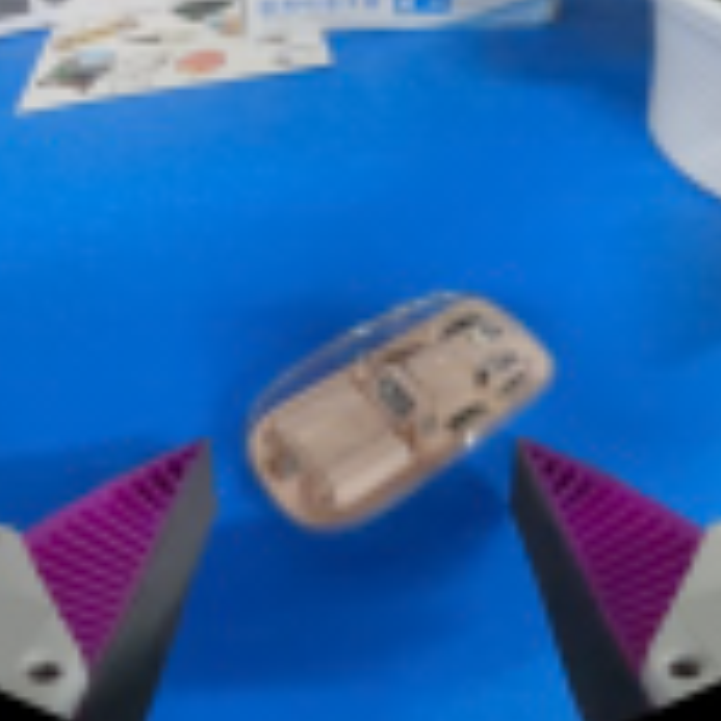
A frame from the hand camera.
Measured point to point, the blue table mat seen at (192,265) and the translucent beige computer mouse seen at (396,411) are 11.6 cm apart.
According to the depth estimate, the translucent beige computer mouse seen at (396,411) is 21.5 cm from the camera.
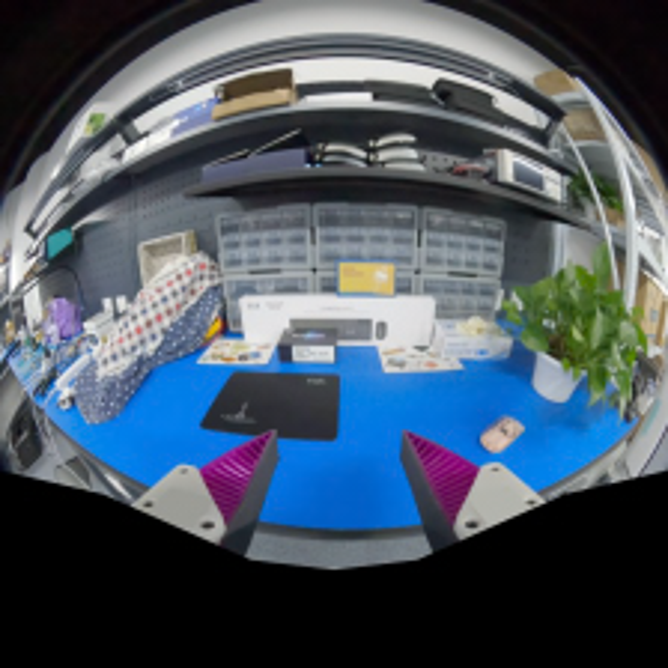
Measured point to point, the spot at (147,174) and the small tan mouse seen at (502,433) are 144.3 cm apart.
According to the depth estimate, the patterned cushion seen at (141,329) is 56.5 cm from the camera.
